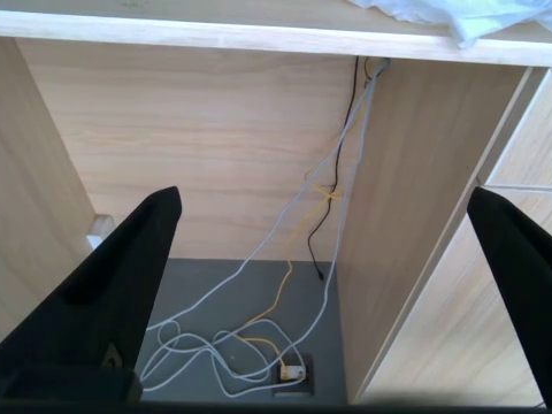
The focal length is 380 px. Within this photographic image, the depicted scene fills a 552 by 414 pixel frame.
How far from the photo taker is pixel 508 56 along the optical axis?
0.889 ft

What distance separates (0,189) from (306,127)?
0.65 meters

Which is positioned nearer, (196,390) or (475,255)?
(475,255)

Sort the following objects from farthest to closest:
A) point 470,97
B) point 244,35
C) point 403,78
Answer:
point 403,78 > point 470,97 > point 244,35

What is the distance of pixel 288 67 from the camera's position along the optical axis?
825 mm

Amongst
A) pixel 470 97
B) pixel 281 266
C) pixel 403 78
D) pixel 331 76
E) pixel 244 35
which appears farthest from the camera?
pixel 281 266

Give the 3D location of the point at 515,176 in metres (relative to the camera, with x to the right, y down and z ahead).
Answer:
(0.233, -0.029, 0.357)

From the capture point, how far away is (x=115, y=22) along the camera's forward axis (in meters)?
0.27

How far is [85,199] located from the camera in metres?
1.11

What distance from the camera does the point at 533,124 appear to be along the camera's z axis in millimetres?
316

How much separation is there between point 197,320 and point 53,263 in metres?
0.42

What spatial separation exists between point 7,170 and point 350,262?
0.80 m

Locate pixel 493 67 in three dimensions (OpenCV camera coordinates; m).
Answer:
(0.210, -0.134, 0.357)

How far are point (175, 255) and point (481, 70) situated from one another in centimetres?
113.2

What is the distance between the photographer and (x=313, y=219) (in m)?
1.15

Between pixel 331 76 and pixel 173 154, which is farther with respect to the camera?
pixel 173 154

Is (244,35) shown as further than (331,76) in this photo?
No

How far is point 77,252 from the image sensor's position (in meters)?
1.07

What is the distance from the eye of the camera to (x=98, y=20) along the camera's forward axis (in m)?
0.27

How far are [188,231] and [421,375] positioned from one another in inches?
30.86

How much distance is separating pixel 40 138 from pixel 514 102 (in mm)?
946

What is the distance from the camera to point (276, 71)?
834 millimetres

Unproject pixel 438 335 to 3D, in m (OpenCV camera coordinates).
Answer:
(0.269, 0.212, 0.610)
